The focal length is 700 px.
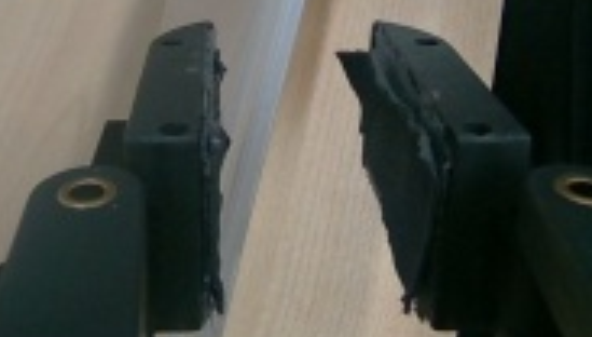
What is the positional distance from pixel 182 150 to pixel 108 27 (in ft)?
0.47

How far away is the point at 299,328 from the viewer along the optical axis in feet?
0.67

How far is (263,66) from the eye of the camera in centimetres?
10.1

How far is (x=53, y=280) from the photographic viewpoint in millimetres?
63

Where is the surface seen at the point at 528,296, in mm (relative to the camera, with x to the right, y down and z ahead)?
(25, 14, 81)

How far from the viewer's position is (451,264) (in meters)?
0.09

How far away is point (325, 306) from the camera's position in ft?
0.68

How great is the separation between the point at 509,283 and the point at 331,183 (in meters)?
0.13

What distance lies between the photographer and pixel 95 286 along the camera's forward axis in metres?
0.06

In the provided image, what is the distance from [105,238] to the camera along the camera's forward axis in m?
0.07

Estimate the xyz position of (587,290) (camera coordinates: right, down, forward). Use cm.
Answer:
(2.5, 1.0, 6.4)

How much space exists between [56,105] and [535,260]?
159 millimetres

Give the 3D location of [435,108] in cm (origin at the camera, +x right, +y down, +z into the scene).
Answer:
(1.7, -0.8, 8.7)

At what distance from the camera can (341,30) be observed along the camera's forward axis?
22.7 centimetres

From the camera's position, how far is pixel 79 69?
20.4 centimetres

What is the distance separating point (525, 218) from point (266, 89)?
4.0cm

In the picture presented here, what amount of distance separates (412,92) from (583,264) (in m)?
0.03

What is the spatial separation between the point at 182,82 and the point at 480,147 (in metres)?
0.04
